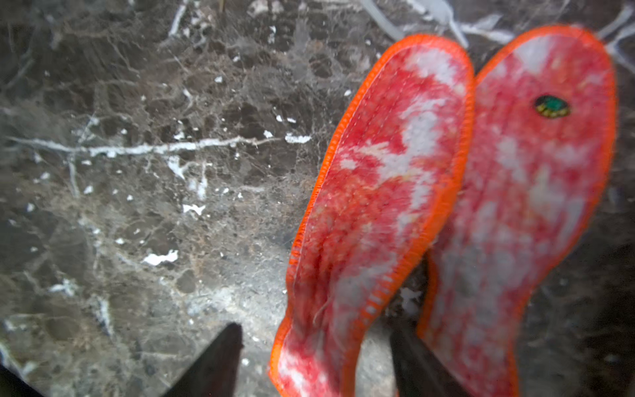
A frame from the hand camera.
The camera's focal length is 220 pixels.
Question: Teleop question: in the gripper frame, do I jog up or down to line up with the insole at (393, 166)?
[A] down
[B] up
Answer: [B]

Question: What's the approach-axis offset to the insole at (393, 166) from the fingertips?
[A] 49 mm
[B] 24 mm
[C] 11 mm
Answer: [A]

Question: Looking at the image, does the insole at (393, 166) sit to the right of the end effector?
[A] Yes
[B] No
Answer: [A]

